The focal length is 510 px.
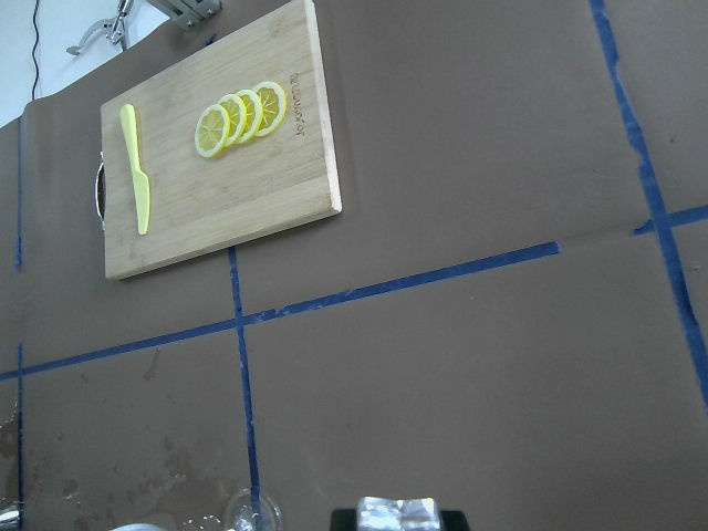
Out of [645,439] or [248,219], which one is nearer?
[645,439]

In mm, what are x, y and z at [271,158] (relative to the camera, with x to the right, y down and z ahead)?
(-86, -109, 529)

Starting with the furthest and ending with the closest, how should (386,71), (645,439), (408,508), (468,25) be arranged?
(386,71) → (468,25) → (645,439) → (408,508)

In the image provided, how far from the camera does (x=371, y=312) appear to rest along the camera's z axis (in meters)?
0.470

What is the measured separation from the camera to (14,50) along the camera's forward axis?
1059mm

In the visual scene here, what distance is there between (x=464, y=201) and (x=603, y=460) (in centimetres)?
22.6

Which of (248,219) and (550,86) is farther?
(248,219)

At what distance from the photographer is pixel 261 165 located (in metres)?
0.534

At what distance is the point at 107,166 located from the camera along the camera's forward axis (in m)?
0.657

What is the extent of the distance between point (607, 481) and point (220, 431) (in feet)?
1.192

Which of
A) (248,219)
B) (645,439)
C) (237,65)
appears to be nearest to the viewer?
(645,439)

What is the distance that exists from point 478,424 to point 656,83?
296mm

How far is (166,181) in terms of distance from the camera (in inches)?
23.64

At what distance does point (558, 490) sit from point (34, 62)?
1.162 meters

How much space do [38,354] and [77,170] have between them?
0.260 meters

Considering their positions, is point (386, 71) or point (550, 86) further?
point (386, 71)

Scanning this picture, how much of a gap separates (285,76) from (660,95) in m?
0.345

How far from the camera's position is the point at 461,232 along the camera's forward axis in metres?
0.440

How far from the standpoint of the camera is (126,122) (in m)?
0.638

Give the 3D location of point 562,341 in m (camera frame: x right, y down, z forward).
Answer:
(0.159, 0.059, 0.391)

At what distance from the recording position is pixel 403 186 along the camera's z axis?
1.550 ft

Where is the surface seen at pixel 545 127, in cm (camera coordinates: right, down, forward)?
(15.6, -11.1, 41.8)

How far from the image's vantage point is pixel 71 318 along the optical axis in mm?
678
